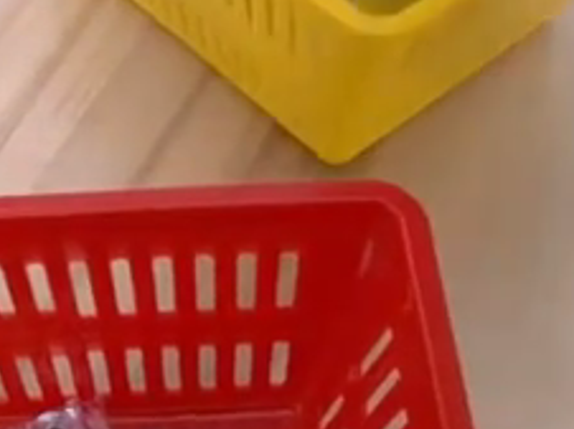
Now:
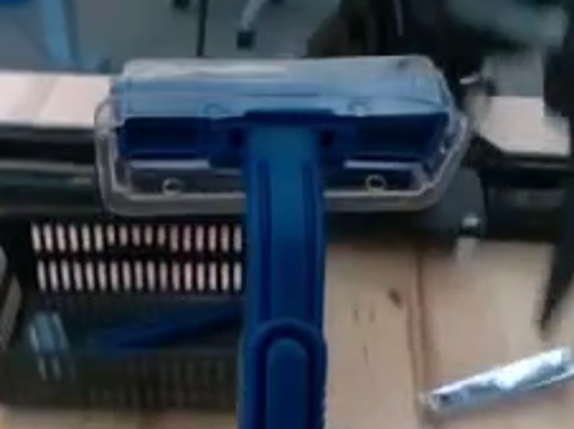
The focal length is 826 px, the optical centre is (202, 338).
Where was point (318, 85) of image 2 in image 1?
moved
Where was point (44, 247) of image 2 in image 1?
out of view
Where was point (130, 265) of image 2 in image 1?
out of view
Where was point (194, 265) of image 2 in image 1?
out of view
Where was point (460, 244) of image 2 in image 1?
out of view
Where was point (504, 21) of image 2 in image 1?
out of view
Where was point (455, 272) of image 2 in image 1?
out of view
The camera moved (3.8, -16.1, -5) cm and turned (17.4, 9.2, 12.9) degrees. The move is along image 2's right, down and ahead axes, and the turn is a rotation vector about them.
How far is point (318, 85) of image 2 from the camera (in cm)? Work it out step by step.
Match in image 1: it moved, so can't triangulate
Depth ≈ 10.2 cm
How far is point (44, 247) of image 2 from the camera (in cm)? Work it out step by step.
Match in image 1: out of view, so can't triangulate
Depth ≈ 45.0 cm
